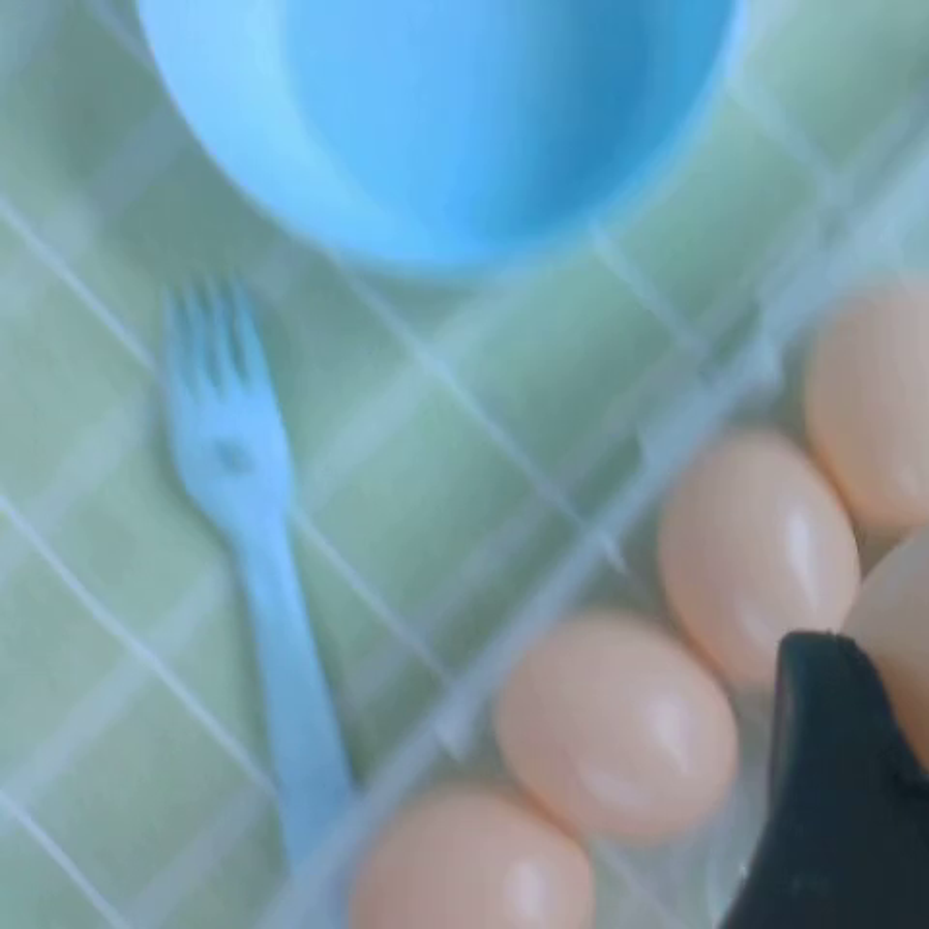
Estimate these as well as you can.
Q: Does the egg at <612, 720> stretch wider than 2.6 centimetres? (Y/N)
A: Y
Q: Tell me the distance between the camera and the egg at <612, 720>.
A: Roughly 24.0 centimetres.
